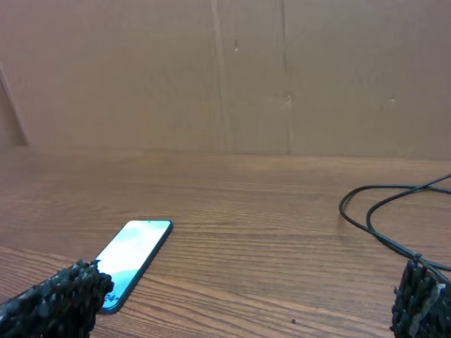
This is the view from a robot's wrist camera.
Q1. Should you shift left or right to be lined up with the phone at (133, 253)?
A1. left

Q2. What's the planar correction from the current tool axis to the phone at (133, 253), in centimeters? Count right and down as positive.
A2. (-15.8, 19.7)

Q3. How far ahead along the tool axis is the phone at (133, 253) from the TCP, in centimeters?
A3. 24.4

